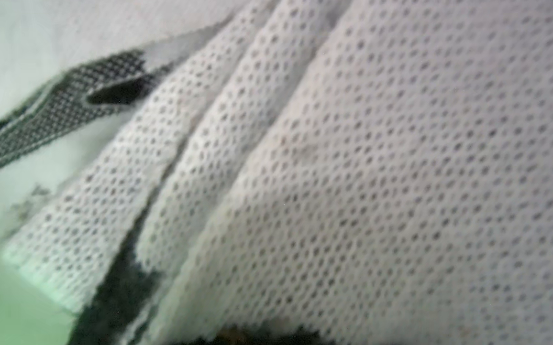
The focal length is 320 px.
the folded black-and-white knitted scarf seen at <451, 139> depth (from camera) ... 0.076 m
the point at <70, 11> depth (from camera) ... 0.086 m
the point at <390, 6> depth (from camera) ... 0.076 m
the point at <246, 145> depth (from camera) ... 0.081 m
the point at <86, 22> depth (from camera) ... 0.086 m
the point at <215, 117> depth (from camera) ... 0.080 m
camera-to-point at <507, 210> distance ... 0.075 m
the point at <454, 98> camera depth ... 0.075 m
